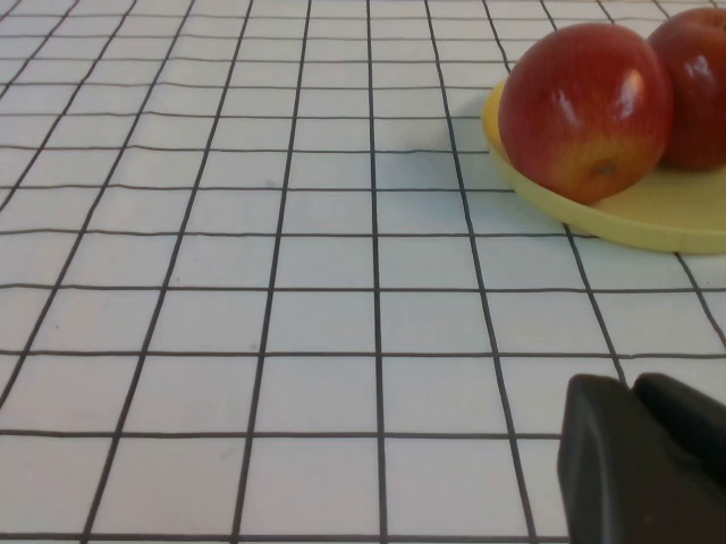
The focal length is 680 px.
Pixel 96,498 sits 23.4 cm from the camera.
The estimated depth of pixel 344,51 from the camera is 50.0 cm.
The picture puts pixel 405,340 at a depth of 28.8 cm.
The 3D distance between pixel 405,340 and the apples at 584,109 comes to 13.0 cm.
From the viewpoint of this photo, the apples at 584,109 are 30.4 cm away.
The depth at pixel 642,98 is 30.2 cm.
